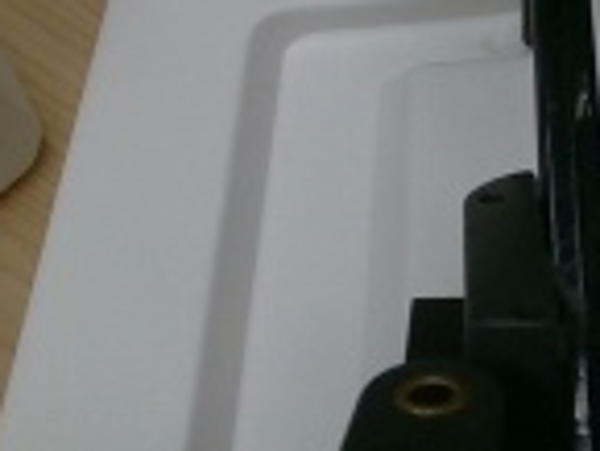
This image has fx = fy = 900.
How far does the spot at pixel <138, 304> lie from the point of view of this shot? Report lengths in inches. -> It's about 6.6 inches away.
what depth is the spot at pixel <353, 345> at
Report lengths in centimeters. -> 16.0 centimeters.
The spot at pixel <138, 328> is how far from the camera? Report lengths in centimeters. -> The depth is 16.3 centimeters.
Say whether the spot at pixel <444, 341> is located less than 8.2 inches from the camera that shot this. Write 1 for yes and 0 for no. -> 1
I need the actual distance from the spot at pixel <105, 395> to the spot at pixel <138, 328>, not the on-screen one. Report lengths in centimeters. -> I'd say 1.3 centimeters.
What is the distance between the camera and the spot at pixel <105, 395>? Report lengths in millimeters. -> It's 155 millimeters away.
